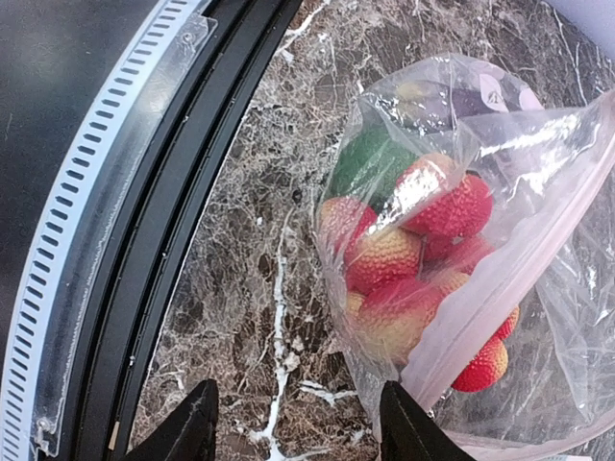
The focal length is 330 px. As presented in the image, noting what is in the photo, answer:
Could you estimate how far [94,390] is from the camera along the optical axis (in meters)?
0.199

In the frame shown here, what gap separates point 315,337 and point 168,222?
0.135 m

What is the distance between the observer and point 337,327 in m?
0.231

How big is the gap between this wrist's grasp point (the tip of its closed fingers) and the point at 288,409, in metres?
0.149

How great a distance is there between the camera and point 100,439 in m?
0.193

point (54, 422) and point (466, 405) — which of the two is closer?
point (54, 422)

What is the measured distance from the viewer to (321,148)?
248 mm

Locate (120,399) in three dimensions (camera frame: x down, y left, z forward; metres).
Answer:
(0.127, 0.135, 0.202)

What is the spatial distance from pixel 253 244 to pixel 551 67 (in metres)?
0.445

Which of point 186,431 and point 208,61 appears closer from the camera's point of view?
point 186,431

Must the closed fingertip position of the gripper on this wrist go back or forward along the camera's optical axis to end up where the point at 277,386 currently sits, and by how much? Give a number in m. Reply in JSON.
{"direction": "forward", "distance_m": 0.127}

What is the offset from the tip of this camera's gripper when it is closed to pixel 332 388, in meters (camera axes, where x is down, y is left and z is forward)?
(0.065, -0.025, 0.132)

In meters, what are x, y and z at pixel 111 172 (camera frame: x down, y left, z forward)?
(-0.045, 0.142, 0.220)

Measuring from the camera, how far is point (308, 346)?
0.227 m

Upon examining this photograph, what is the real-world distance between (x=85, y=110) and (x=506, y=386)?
0.451 metres

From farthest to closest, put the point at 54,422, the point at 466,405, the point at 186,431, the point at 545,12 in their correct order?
1. the point at 545,12
2. the point at 466,405
3. the point at 54,422
4. the point at 186,431

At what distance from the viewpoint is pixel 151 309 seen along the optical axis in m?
0.215

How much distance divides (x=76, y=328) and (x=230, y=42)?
26.5 cm

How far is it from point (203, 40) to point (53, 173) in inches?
6.62

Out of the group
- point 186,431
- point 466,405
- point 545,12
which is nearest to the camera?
point 186,431

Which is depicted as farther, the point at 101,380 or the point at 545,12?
the point at 545,12

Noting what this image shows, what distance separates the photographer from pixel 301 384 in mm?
223

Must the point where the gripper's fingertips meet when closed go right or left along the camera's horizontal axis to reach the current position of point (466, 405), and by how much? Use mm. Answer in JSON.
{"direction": "right", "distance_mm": 149}

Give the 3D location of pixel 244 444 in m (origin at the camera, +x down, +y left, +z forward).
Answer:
(0.160, 0.041, 0.210)

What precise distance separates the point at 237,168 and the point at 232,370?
5.76 inches

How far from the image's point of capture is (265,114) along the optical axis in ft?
0.804

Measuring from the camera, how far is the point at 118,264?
0.706 ft
